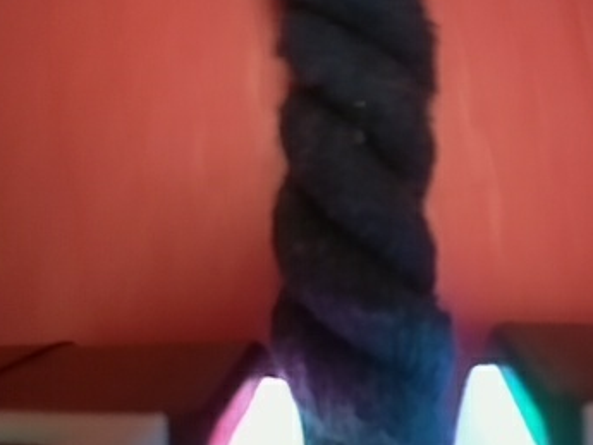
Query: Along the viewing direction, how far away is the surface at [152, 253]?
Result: 0.079m
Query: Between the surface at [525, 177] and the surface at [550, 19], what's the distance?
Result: 0.024m
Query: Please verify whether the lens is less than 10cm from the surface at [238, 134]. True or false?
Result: true
